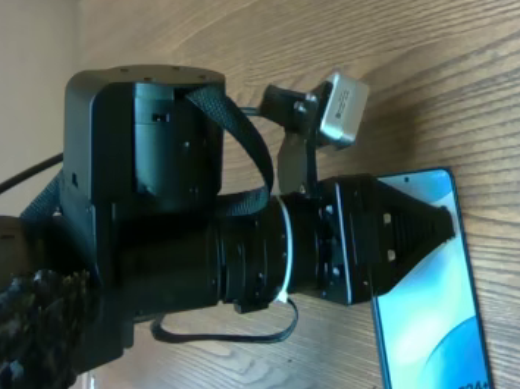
| Tool tip up/down in camera frame to the phone at (426, 316) | Down |
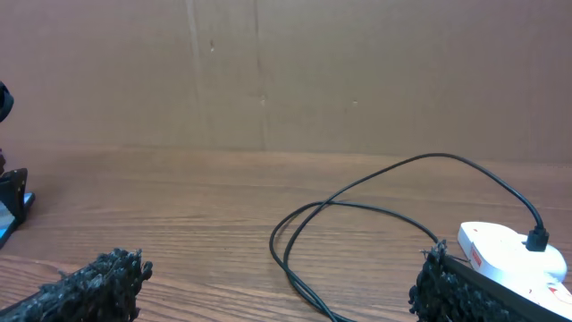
| Tool tip up/down in camera frame to the white adapter at (527, 271) | Down |
